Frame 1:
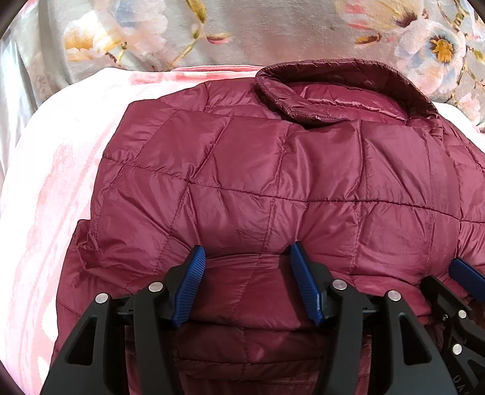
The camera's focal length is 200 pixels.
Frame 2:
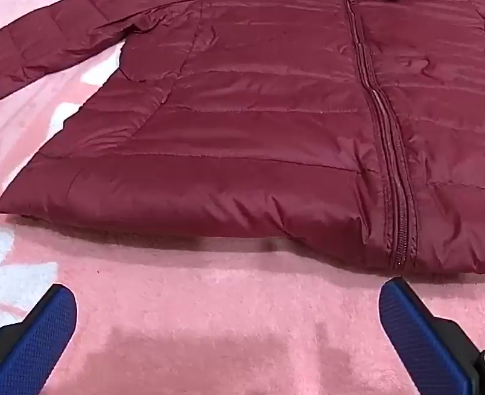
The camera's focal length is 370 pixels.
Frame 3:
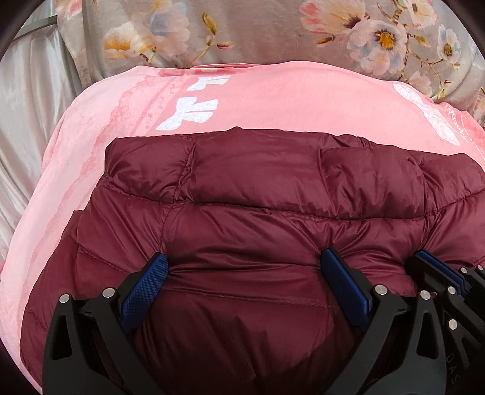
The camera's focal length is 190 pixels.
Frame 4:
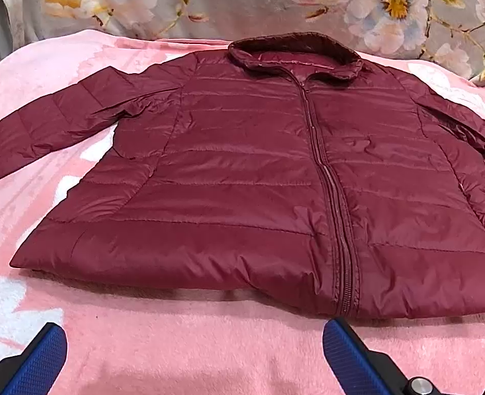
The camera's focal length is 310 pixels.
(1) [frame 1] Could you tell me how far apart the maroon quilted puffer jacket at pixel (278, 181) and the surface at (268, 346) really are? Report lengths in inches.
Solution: About 3.9 inches
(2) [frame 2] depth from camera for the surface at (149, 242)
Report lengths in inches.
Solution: About 8.5 inches
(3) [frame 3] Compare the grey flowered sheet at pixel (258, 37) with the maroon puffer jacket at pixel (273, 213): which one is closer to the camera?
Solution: The maroon puffer jacket
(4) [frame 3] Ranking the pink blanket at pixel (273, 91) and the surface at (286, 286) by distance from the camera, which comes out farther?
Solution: The pink blanket at pixel (273, 91)
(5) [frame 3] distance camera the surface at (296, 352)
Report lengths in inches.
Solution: About 2.4 inches
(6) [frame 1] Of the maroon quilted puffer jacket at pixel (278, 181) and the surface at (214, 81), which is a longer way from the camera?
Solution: The surface at (214, 81)
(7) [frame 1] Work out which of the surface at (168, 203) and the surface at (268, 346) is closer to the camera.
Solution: The surface at (268, 346)
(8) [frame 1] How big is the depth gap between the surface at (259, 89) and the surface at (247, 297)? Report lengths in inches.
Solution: About 4.3 inches
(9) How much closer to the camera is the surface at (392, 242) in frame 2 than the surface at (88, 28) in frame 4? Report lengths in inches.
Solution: 16.6 inches
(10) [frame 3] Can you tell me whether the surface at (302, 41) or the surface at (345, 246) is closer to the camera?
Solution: The surface at (345, 246)
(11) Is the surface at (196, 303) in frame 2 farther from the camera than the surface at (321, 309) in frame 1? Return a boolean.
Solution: True
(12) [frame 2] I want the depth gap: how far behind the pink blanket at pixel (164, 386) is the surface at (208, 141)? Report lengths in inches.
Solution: About 2.7 inches
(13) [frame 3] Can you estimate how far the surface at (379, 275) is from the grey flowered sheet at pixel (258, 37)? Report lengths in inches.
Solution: About 19.7 inches
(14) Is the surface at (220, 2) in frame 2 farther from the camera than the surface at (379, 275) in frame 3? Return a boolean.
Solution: True
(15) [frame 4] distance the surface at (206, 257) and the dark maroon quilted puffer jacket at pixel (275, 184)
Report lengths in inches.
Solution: About 4.2 inches
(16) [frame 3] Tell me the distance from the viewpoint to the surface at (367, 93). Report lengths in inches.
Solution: About 11.1 inches
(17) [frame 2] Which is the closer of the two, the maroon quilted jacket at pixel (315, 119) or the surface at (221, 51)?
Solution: The maroon quilted jacket at pixel (315, 119)
